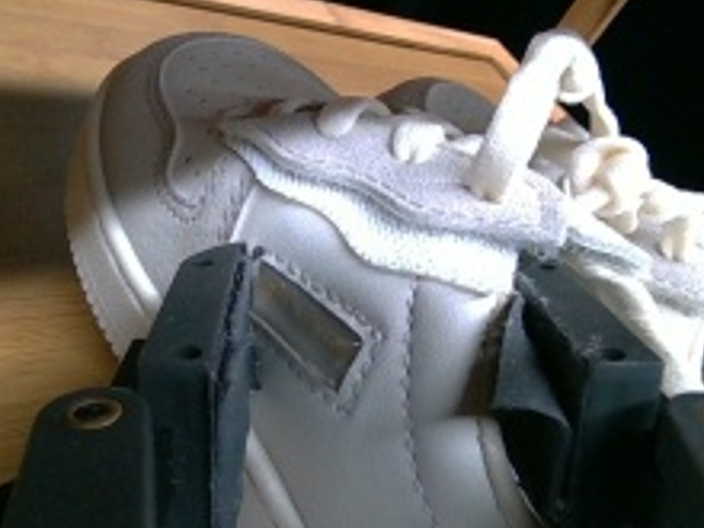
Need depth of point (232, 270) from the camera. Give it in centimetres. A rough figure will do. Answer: 9 centimetres
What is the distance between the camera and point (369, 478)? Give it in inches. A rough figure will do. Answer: 4 inches
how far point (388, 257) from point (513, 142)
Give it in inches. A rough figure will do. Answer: 1 inch
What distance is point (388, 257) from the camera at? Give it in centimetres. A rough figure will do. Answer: 10 centimetres
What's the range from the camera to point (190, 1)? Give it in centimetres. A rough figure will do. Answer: 27 centimetres
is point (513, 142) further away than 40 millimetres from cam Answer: Yes
